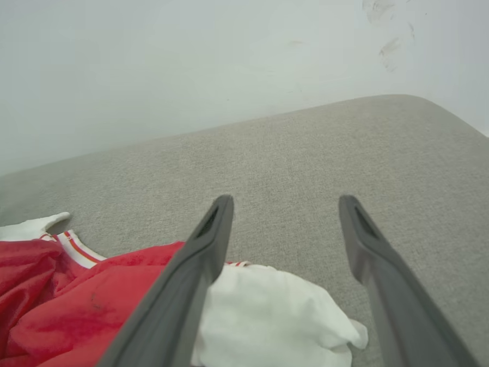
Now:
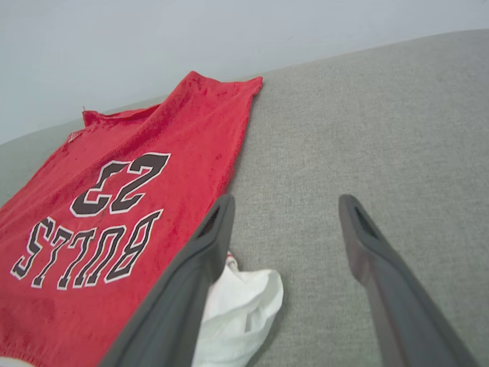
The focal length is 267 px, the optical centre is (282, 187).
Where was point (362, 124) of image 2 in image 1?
[289, 177]
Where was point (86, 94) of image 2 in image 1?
[11, 150]
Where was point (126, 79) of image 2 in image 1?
[57, 135]
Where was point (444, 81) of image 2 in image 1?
[357, 138]
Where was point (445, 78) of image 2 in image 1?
[358, 135]
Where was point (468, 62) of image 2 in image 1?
[376, 122]
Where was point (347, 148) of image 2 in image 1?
[276, 200]
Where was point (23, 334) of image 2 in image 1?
out of view
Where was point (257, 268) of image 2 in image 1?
hidden
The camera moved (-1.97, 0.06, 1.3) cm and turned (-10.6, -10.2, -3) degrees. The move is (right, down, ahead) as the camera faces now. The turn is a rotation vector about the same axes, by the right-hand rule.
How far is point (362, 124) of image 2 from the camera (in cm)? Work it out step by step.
Same point in image 1: (289, 177)
Lens distortion: small
Corrected for the turn = (289, 177) rotated by (10.6, 10.2, 3) degrees = (340, 127)
Parallax in x = 340 - 362 = -22 px
Pixels from centre = 340 - 282 = 58 px
Depth = (focal length * move right - pixels from centre * move ahead) / parallax = (267 * (-1.97) - 58 * 1.3) / (-22) = (-525.99 - 75.4) / (-22) = -601.39 / (-22) = 27.3 cm
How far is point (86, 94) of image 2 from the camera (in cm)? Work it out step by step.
Same point in image 1: (11, 150)
Lens distortion: too large to triangulate
Estimated depth ≈ 66.3 cm
